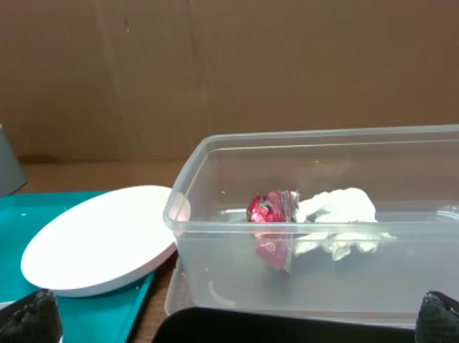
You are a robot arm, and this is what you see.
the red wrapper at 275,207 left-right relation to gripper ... right
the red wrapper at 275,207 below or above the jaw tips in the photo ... above
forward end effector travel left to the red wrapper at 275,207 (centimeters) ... 28
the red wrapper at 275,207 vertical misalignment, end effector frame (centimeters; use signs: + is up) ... -13
